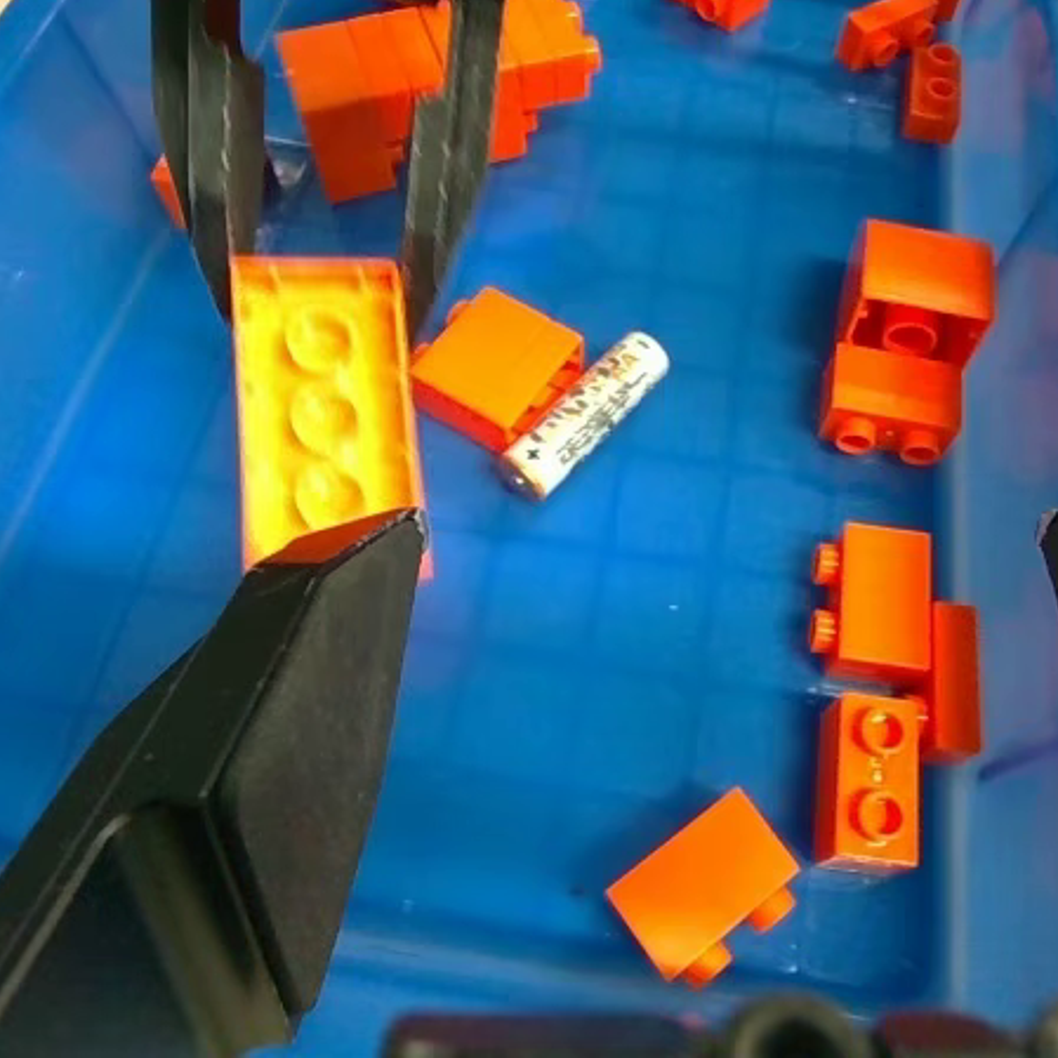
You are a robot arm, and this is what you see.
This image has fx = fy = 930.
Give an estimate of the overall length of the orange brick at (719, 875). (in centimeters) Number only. 2.9
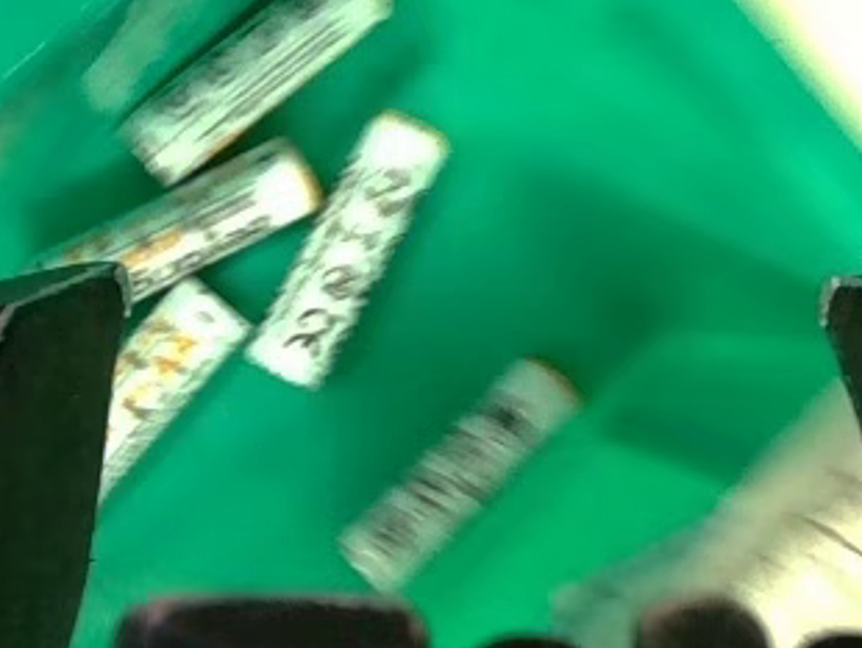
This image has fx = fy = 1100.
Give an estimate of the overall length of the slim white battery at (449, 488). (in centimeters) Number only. 4.9
